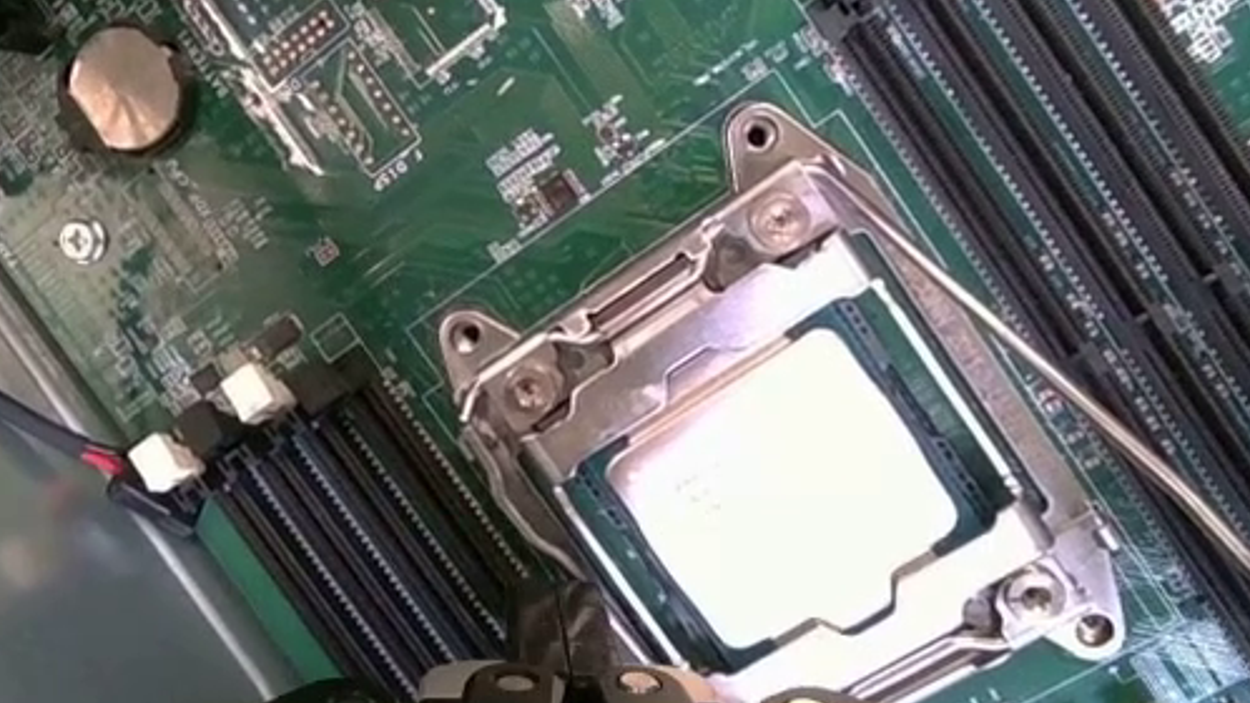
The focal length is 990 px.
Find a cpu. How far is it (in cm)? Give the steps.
Location: (801, 478)
Endpoints: (674, 578), (907, 427)
Apparent size = √((907 − 674)² + (578 − 427)²) = 278 px
True size ≈ 4.3 cm
Distance from the camera = focal length × true size ÷ apparent size = 990 × 4.3 ÷ 278 = 15.3 cm
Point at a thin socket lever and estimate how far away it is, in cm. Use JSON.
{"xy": [1085, 402], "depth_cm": 12.6}
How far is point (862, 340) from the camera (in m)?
0.150
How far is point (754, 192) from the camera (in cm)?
14.8
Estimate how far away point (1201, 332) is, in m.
0.142
